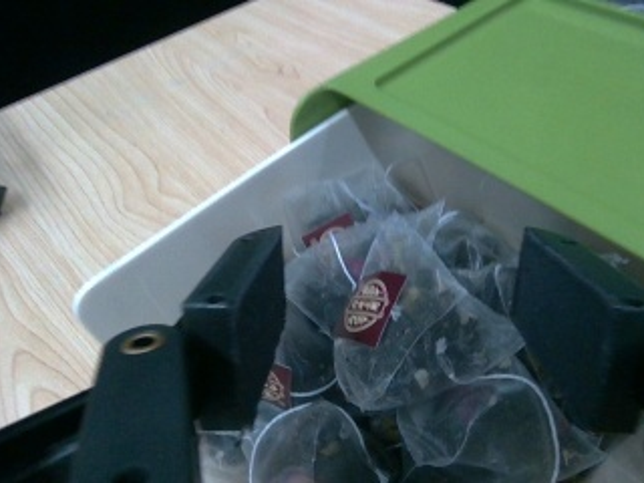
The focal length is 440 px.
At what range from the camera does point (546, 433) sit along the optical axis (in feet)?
0.34

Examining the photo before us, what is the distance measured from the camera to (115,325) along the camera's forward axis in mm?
145

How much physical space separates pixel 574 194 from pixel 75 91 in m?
0.44

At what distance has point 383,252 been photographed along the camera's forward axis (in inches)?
5.15

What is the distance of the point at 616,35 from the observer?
0.17 m

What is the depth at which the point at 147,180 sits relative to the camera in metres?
0.33

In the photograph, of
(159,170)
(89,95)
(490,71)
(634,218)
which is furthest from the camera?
(89,95)

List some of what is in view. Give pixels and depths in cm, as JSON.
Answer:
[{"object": "white wall", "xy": [182, 250], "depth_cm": 14.7}, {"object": "red tag", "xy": [375, 302], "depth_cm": 11.8}]

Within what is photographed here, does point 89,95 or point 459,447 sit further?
point 89,95

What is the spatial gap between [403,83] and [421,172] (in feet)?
0.12

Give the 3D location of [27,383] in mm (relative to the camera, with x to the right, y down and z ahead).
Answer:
(-152, 74, 238)

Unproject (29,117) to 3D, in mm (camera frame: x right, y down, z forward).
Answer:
(-250, -106, 395)

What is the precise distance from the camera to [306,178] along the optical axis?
16.5cm

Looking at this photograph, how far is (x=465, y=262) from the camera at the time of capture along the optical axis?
137 mm

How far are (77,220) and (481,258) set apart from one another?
0.28 m

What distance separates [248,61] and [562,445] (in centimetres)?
40.8

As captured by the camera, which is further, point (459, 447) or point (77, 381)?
point (77, 381)

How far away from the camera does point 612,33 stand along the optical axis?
0.17m
